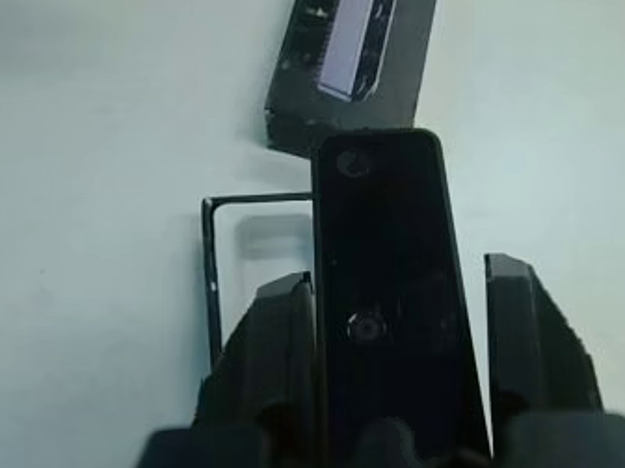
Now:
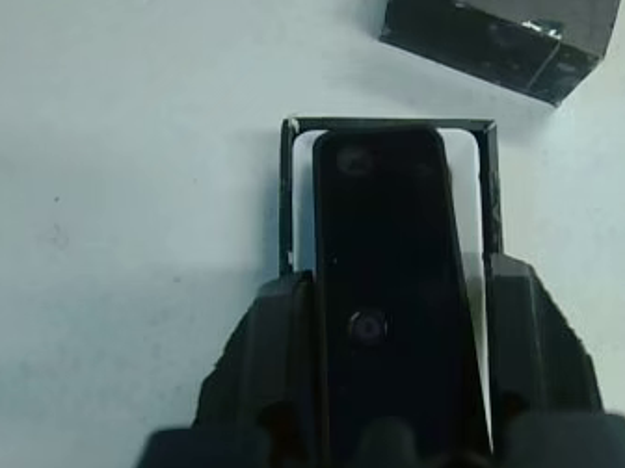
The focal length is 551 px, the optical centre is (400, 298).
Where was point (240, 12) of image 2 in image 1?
[166, 141]
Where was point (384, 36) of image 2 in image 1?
[270, 145]
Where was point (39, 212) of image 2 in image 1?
[25, 288]
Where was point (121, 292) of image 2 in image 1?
[88, 338]
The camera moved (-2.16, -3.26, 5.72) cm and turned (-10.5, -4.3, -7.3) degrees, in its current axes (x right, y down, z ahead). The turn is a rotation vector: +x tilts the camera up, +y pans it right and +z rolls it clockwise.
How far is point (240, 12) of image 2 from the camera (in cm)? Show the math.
Match in image 1: (166, 141)
Lens distortion: small
Without the rotation = (166, 141) rotated by (10.5, 4.3, 7.3) degrees = (227, 3)
Parallax in x = 227 - 240 = -13 px
Pixels from centre = 227 - 400 = -173 px
Depth = (focal length * move right - pixels from centre * move ahead) / parallax = (551 * (-2.16) - (-173) * 5.72) / (-13) = (-1190.16 - (-989.56)) / (-13) = -200.6 / (-13) = 15.4 cm
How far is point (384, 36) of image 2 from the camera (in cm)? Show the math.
Match in image 1: (270, 145)
Lens distortion: small
Without the rotation = (270, 145) rotated by (10.5, 4.3, 7.3) degrees = (333, 18)
Parallax in x = 333 - 384 = -51 px
Pixels from centre = 333 - 400 = -67 px
Depth = (focal length * move right - pixels from centre * move ahead) / parallax = (551 * (-2.16) - (-67) * 5.72) / (-51) = (-1190.16 - (-383.24)) / (-51) = -806.92 / (-51) = 15.8 cm
